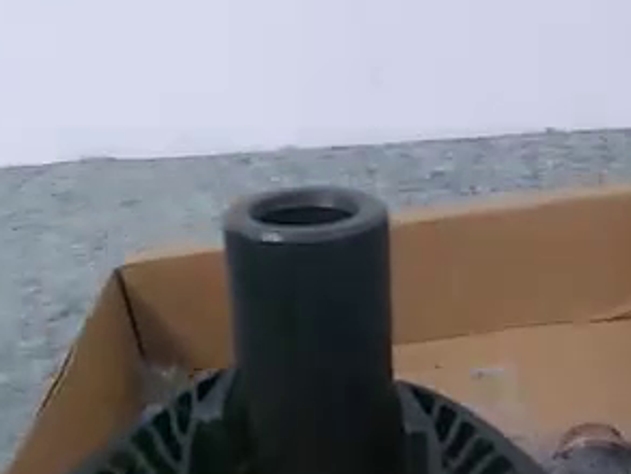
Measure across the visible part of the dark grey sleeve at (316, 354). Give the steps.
Physical size: about 1.8 cm
Edges: (233, 360), (390, 350)
Size in pixels = sqrt((390 - 233)^2 + (360 - 350)^2) = 157 px
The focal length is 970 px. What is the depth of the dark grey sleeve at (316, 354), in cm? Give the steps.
Distance from the camera = focal length * physical size / size in pixels = 970 * 1.8 / 157 = 11.1 cm
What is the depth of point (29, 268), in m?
0.38
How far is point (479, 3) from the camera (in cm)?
39.8
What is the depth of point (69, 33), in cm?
44.7
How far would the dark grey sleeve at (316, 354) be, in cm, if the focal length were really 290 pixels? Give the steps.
Distance from the camera = focal length * physical size / size in pixels = 290 * 1.8 / 157 = 3.3 cm
